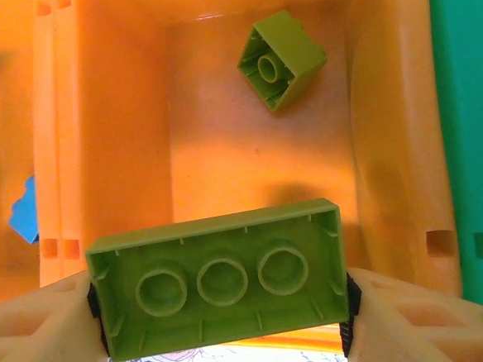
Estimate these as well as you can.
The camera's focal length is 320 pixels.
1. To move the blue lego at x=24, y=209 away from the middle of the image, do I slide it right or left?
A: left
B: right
A
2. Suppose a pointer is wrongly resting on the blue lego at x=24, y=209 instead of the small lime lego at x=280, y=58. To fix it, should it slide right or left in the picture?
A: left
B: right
B
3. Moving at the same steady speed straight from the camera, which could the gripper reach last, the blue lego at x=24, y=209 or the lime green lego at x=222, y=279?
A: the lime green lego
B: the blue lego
B
